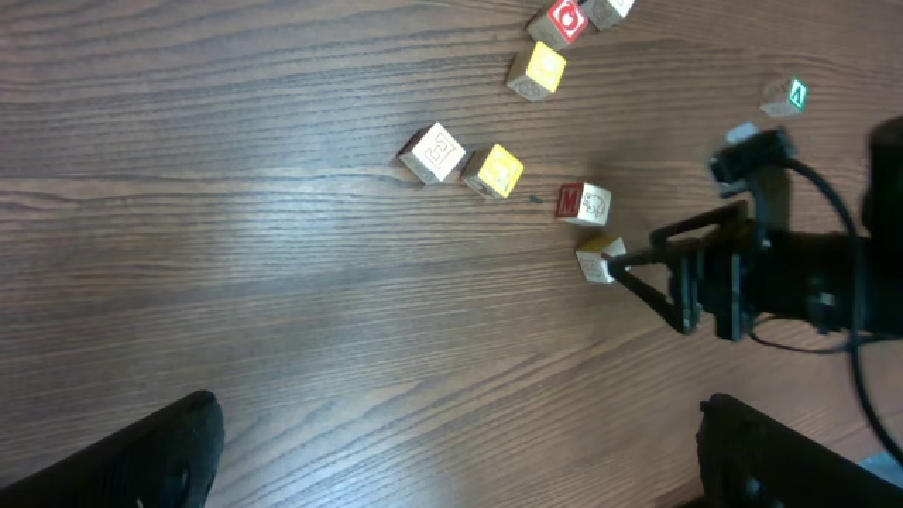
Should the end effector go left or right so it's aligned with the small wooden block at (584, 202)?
right
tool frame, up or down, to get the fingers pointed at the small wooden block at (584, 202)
down
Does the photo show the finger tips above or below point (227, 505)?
above
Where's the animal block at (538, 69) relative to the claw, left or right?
right
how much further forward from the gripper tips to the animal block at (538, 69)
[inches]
11.9
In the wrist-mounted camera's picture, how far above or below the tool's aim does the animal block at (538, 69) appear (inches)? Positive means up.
1.8
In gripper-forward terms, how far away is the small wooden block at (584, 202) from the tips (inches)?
11.1
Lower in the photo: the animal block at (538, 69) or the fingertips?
the fingertips
